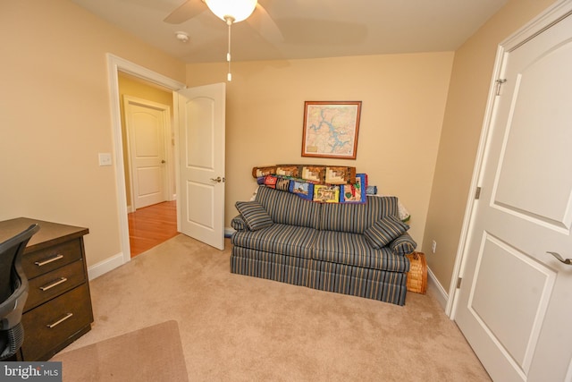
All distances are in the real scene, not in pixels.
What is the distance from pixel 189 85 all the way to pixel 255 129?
115cm

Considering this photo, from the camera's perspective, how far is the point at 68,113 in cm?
184

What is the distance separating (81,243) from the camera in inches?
57.9

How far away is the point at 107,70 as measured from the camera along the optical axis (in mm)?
2088

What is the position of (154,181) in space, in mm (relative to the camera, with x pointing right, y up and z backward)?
(-2820, 210, -4750)

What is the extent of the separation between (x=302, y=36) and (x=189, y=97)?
1.61 meters

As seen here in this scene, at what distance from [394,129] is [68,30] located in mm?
3145

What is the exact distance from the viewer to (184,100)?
2916mm

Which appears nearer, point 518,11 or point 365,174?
point 518,11

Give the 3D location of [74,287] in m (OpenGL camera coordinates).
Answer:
(-1.37, -0.63, -1.44)

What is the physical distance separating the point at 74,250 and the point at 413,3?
2849 mm

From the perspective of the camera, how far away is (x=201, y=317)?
1.73 m

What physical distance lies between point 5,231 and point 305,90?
2.80m

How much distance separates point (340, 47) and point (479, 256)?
88.8 inches

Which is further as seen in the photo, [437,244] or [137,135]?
[137,135]

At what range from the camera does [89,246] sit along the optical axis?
6.90ft

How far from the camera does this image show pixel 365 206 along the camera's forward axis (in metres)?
2.47

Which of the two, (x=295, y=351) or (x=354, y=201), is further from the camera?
(x=354, y=201)

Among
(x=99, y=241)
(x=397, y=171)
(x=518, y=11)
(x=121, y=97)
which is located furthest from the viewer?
(x=121, y=97)

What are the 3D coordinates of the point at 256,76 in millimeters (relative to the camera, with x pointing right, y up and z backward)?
(-386, 1475, -2863)

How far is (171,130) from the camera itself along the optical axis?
16.1ft

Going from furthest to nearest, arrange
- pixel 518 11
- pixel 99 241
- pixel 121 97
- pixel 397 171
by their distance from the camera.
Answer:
1. pixel 121 97
2. pixel 397 171
3. pixel 99 241
4. pixel 518 11

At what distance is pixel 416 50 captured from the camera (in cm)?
232
